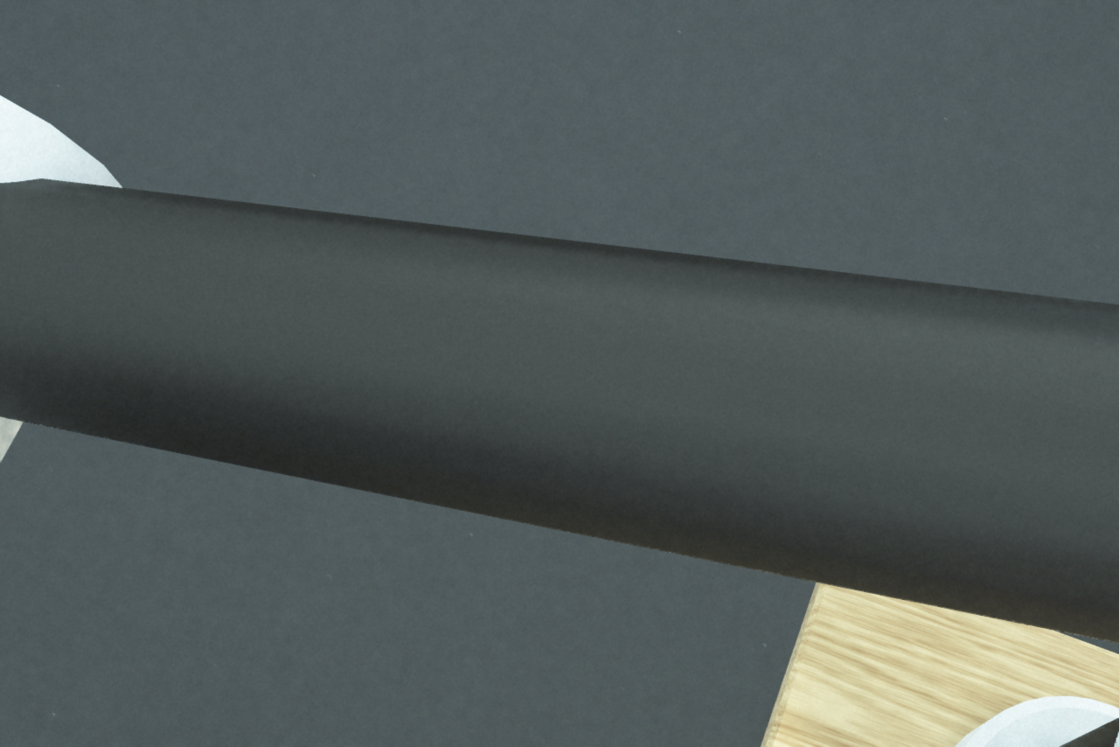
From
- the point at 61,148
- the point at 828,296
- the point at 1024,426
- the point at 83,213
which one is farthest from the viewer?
the point at 61,148

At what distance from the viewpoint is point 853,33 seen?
1.316 meters

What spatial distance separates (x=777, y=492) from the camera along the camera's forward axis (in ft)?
0.729

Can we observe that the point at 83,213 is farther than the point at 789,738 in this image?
No

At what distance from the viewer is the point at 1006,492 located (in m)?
0.208

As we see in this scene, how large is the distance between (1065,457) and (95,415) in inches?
6.26

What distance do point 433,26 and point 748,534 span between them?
113.9cm

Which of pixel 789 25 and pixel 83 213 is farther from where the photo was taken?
pixel 789 25

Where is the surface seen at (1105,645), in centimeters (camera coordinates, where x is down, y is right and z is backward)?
(18.6, 37.4, -115.0)

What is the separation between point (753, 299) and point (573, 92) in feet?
3.573

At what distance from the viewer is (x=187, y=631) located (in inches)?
45.55

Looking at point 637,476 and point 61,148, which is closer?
point 637,476

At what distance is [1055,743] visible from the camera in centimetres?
48.7

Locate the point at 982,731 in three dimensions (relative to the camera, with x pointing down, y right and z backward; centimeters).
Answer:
(10.5, 12.4, -49.1)

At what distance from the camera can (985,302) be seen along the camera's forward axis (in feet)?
0.730

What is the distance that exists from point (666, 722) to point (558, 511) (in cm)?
91.8

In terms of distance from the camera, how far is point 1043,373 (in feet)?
0.686

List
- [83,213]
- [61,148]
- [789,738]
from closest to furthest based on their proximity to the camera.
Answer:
[83,213]
[61,148]
[789,738]

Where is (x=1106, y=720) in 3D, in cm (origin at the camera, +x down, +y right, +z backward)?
(10.1, 15.9, -48.9)

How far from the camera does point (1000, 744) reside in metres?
0.487

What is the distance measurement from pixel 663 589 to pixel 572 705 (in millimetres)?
103

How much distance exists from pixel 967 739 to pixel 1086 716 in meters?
0.035

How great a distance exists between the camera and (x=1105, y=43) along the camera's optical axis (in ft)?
4.304
